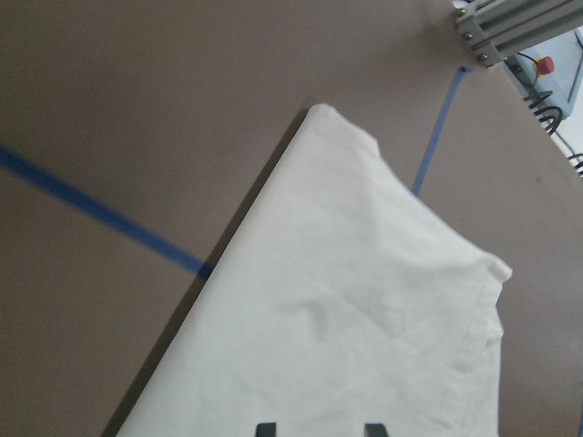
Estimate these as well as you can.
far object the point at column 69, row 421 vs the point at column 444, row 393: The point at column 444, row 393.
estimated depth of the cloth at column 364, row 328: 28.5 centimeters.
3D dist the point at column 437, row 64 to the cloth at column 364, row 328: 23.1 centimeters.
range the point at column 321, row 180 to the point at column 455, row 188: 13.9 centimeters.
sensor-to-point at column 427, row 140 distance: 34.3 centimeters.
